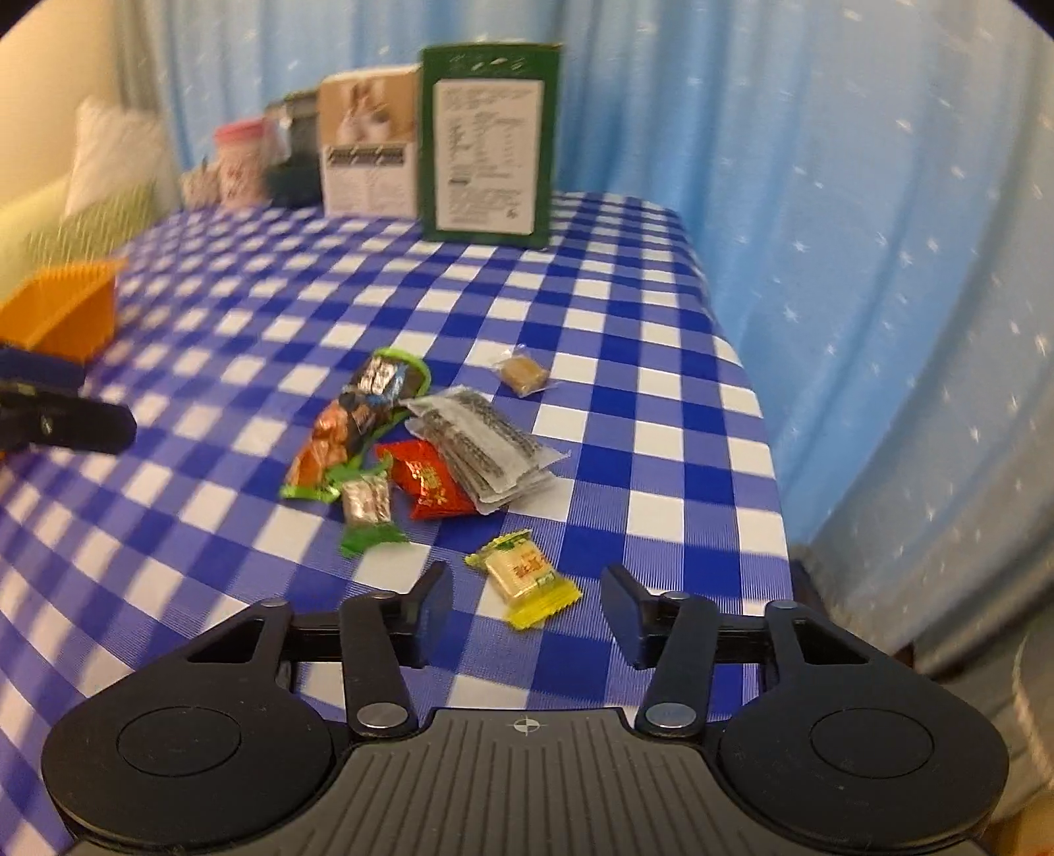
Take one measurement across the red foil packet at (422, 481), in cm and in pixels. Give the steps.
Physical size ≈ 2.3 cm
Edges: (404, 491), (447, 468)
Size in the image = sqrt((447 - 404)^2 + (491 - 468)^2) = 49 px
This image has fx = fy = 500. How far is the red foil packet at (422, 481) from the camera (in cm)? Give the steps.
Depth = focal length * physical size / size in the image = 500 * 2.3 / 49 = 23.5 cm
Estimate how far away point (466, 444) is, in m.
0.23
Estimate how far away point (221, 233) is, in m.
0.52
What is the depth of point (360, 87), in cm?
42.1
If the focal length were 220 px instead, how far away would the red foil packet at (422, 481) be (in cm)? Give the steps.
Depth = focal length * physical size / size in the image = 220 * 2.3 / 49 = 10.3 cm
